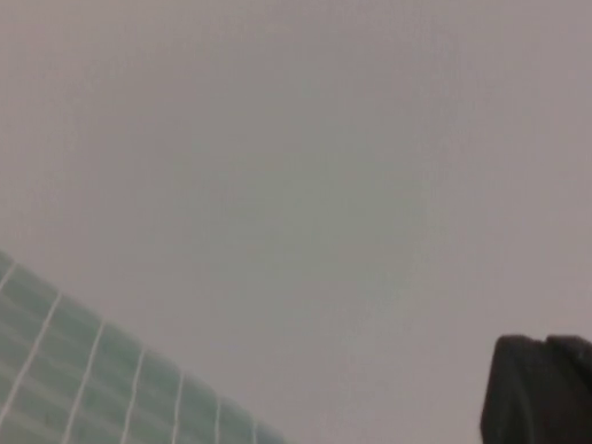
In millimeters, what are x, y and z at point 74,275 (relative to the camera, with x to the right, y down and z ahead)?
(-191, 46, 600)

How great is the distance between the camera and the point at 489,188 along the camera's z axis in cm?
58.4

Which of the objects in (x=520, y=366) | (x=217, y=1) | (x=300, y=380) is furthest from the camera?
(x=300, y=380)

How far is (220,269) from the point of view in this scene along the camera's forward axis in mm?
604

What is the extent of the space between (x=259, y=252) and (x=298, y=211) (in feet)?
0.167

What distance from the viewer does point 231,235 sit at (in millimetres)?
590

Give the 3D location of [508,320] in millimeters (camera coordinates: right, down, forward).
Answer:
(193, 90, 642)

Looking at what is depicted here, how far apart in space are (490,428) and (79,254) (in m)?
0.521

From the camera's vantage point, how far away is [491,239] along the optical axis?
0.605m

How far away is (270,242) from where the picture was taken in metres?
0.595

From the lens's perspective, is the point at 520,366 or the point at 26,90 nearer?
the point at 520,366

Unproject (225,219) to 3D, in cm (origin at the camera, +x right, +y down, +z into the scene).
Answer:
(-5.9, -0.2, 58.4)

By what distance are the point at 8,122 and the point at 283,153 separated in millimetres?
214

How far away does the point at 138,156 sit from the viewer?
555 millimetres

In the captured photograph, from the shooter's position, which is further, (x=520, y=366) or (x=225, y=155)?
(x=225, y=155)

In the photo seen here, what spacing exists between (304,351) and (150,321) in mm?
143

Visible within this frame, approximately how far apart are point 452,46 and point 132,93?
0.246 metres

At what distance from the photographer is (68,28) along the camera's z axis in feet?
1.677

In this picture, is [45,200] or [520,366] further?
[45,200]

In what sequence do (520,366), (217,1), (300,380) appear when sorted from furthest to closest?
1. (300,380)
2. (217,1)
3. (520,366)

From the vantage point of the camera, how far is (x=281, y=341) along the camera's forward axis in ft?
2.099

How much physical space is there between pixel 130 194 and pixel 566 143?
1.168 feet

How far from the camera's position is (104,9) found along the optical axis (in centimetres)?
50.7
